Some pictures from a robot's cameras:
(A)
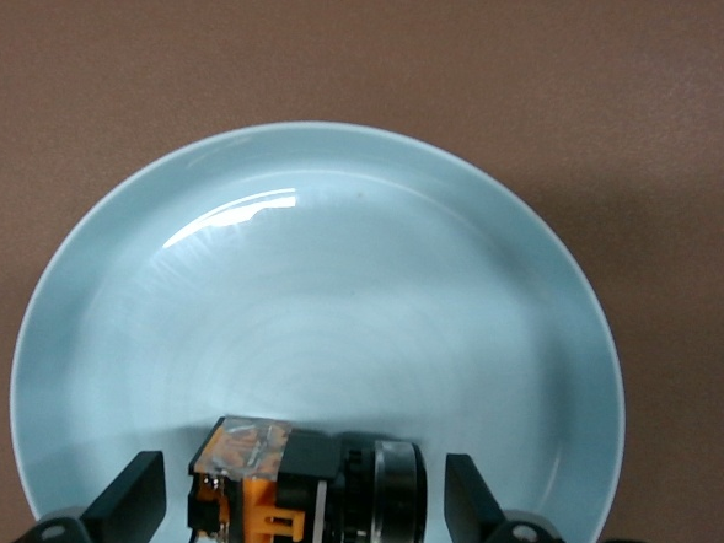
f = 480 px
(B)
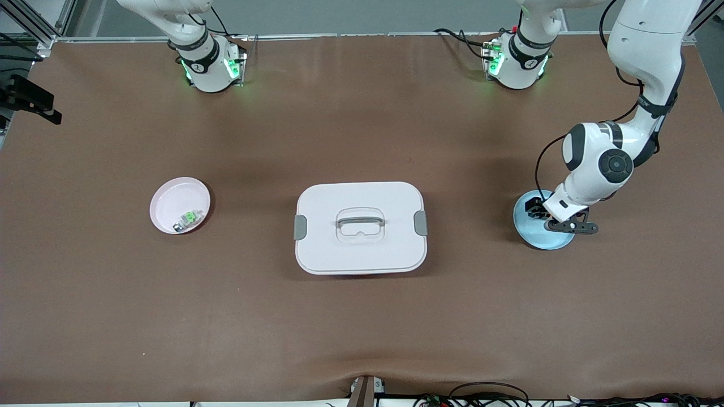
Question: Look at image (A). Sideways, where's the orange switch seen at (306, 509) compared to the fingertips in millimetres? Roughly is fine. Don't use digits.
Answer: right three millimetres

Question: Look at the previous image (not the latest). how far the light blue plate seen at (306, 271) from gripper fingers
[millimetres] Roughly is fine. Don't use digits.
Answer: seventy-two millimetres

